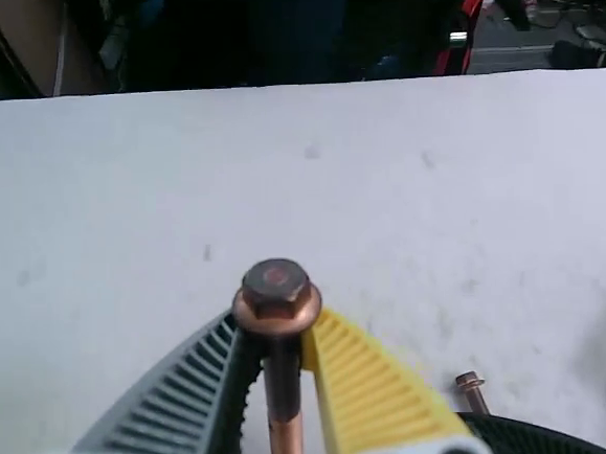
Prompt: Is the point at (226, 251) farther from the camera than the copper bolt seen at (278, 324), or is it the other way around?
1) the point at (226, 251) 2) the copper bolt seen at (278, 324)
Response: 1

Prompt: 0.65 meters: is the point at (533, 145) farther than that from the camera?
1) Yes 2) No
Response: 2

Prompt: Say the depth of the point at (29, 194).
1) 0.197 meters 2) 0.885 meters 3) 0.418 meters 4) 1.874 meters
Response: 3

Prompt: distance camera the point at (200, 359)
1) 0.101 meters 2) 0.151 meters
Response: 1

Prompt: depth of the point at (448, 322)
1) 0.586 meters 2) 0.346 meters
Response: 2

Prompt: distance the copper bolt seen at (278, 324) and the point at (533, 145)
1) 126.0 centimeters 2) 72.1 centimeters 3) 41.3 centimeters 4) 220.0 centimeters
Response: 3

